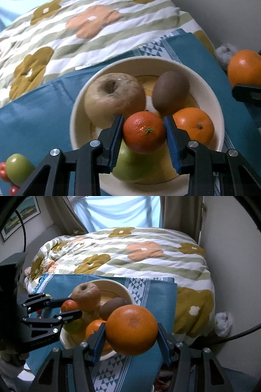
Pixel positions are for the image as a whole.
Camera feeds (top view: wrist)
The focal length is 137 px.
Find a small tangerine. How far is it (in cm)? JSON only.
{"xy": [144, 135], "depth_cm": 9.1}
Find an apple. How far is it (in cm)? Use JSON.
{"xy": [114, 98], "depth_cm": 13.0}
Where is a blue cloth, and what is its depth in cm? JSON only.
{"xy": [34, 116], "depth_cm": 17.4}
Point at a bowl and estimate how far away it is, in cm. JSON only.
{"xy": [217, 103], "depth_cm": 16.8}
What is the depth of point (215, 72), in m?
0.229
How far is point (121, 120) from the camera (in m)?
0.105
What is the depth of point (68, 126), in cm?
17.4
